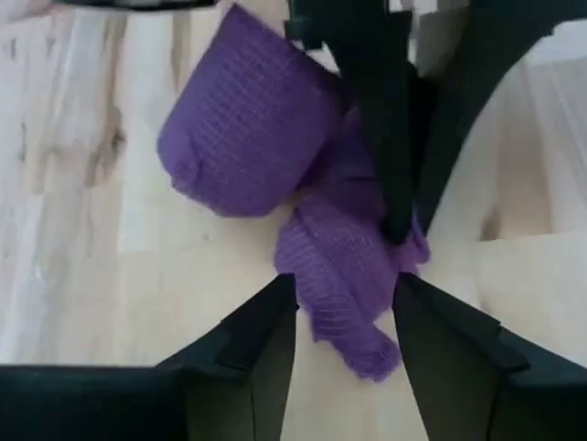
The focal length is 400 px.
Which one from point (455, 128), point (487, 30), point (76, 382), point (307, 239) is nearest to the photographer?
point (76, 382)

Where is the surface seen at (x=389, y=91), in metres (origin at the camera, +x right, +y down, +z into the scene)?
(0.026, -0.035, 0.106)

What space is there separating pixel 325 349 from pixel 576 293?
0.281 feet

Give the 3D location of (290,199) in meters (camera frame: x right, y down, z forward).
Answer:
(-0.001, -0.008, 0.156)

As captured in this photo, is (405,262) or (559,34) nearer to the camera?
(405,262)

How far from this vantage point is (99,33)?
20.8 centimetres

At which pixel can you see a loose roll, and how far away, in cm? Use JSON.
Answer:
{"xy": [247, 136], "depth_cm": 11.3}

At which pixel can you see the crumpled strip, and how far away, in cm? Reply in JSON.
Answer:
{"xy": [383, 246], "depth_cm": 13.4}

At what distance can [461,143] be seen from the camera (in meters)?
0.118

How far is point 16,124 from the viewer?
19.3 centimetres

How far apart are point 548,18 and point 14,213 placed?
0.668 feet

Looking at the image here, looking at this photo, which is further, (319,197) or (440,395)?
(319,197)

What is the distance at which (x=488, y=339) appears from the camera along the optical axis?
66mm

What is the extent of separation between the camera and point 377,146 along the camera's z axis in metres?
0.117

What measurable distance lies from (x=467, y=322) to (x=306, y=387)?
72 mm

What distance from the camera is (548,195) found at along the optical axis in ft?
0.470

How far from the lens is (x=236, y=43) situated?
10.7cm

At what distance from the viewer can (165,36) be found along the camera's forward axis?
201 millimetres

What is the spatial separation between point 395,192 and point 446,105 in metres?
0.030
